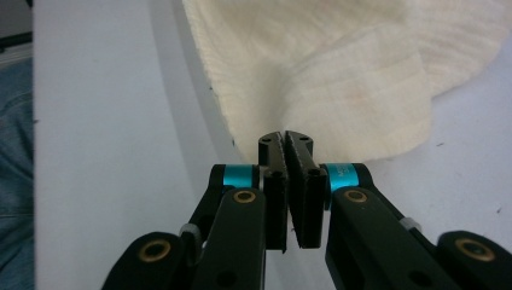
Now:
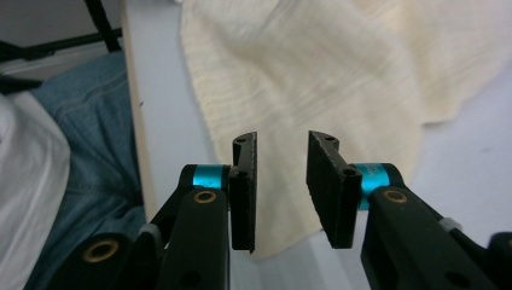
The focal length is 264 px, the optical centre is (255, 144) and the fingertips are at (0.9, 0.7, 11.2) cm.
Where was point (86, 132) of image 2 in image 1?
[6, 147]
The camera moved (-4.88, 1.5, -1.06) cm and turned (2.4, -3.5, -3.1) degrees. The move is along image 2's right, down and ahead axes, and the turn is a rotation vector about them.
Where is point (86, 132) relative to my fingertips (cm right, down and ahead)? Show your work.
Match in image 1: (6, 147)
Lens distortion: small
With the camera's turn undone = (6, 147) rotated by (-2.4, 3.5, 3.1) degrees = (35, 145)
Parallax in x = 35 - 86 = -51 px
Pixels from centre = 35 - 255 = -220 px
Depth = (focal length · move right - pixels from centre · move ahead) / parallax = (264 · (-4.88) - (-220) · (-1.06)) / (-51) = (-1288.32 - 233.2) / (-51) = -1521.52 / (-51) = 29.8 cm
Right of the camera ≈ -19.3 cm
Down from the camera ≈ -1.4 cm
Offset = (right, down, depth) - fingertips = (-19.3, -1.4, 29.8) - (0.9, 0.7, 11.2) = (-20.2, -2.1, 18.6) cm
Between the fingers? no
